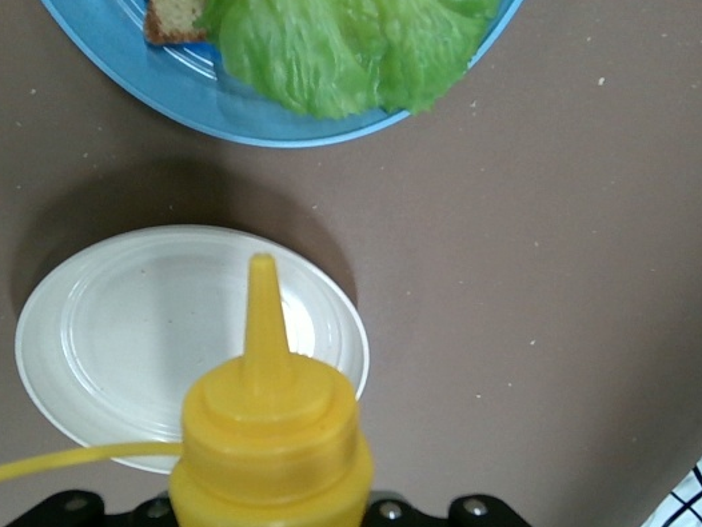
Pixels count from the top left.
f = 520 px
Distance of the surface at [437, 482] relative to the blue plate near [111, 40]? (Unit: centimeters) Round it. Around 40 cm.
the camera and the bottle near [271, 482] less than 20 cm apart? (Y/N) Y
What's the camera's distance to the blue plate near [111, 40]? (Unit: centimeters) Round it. The depth is 20 cm.
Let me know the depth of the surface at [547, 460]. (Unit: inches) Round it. Around 17 in.
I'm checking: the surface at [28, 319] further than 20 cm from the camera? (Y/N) Y
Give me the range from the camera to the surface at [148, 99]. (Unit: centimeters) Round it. Around 21 cm.
